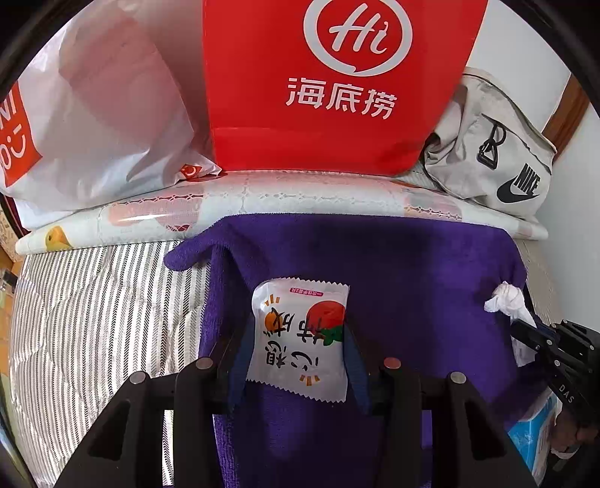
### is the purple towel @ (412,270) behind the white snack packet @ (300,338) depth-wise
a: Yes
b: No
a

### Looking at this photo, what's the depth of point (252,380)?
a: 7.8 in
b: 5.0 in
b

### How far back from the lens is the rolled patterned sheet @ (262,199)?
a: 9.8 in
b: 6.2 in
b

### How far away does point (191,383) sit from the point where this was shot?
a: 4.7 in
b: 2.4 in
b

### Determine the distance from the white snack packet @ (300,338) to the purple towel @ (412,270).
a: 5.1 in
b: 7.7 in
a

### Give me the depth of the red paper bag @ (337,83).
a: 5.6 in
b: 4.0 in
a

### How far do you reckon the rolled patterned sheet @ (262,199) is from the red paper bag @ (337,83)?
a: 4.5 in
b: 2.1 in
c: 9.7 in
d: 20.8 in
a

